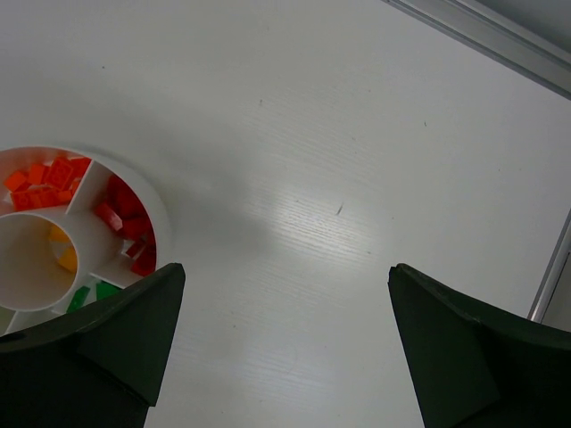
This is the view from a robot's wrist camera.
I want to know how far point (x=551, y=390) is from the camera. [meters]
0.058 m.

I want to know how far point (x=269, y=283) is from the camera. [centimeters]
35.9 cm.

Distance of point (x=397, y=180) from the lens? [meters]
0.372 m.

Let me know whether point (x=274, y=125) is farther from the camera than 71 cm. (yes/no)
No.

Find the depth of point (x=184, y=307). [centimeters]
34.7 cm.

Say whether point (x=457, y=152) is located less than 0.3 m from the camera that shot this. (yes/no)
No.

